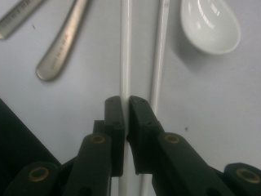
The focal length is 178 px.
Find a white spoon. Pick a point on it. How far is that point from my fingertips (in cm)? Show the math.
Where the fingertips would meet: pixel (122, 108), depth ≈ 11.2 cm
White spoon: pixel (210, 25), depth ≈ 13.4 cm
Ahead = object depth - fingertip depth = 13.4 - 11.2 = 2.2 cm
Right of the fingertips ≈ 6.8 cm
Down from the fingertips ≈ -6.1 cm
Distance = sqrt(ahead^2 + right^2 + down^2) = sqrt(2.2^2 + 6.8^2 + (-6.1)^2) = 9.4 cm
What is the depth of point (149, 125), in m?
0.074
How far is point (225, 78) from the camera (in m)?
0.152
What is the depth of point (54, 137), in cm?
14.4
